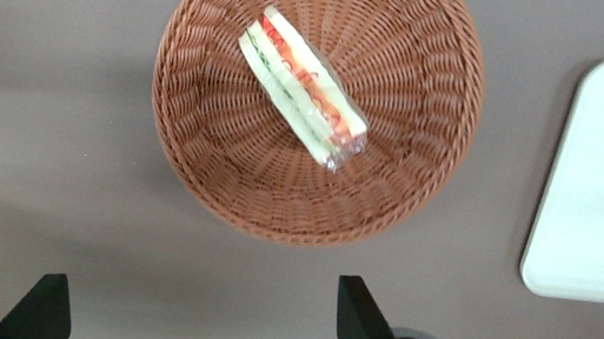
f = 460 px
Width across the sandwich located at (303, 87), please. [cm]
roughly 5.3 cm
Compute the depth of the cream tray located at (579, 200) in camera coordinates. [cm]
roughly 48.5 cm
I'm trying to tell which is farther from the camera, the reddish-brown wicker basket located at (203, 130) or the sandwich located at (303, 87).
the reddish-brown wicker basket
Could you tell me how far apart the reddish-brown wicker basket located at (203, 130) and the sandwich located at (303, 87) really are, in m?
roughly 0.136 m
